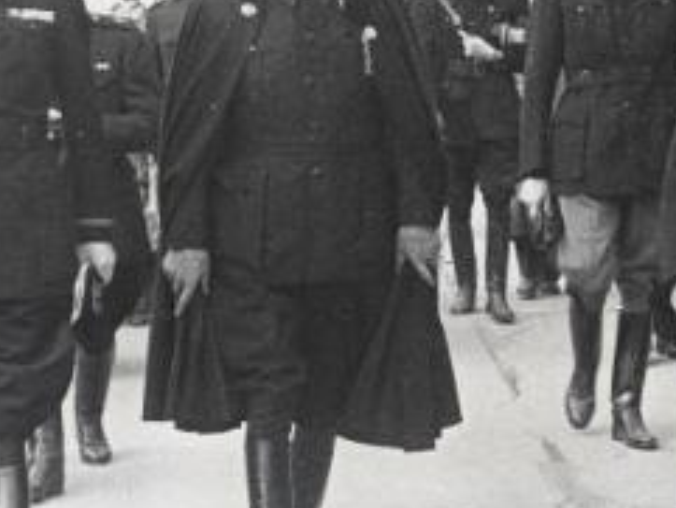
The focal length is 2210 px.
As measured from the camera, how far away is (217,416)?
6.37 meters

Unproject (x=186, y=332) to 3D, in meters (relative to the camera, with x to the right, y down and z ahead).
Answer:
(-0.44, 0.23, 6.45)

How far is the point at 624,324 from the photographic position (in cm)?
861

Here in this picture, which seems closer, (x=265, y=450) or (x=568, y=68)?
(x=265, y=450)

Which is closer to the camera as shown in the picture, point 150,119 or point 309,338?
point 309,338

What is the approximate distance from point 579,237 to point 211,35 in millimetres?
2862

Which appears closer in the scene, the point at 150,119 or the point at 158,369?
the point at 158,369

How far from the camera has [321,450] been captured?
21.9 ft

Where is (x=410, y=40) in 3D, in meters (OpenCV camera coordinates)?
(0.22, -0.63, 6.54)

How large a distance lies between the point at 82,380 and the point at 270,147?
2.56 m

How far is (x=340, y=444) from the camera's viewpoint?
8619 mm

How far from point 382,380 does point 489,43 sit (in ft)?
21.9

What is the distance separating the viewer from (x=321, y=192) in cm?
635

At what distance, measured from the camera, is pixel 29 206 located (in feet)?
19.3

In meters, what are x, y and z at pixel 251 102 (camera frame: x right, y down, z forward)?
(-0.25, -0.44, 6.37)

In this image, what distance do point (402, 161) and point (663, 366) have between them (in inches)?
168

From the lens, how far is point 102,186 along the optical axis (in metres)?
6.10

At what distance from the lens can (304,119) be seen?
20.9 feet

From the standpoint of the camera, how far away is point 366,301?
21.5ft

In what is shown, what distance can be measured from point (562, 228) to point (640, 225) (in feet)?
1.11

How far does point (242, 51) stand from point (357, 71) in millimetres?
341
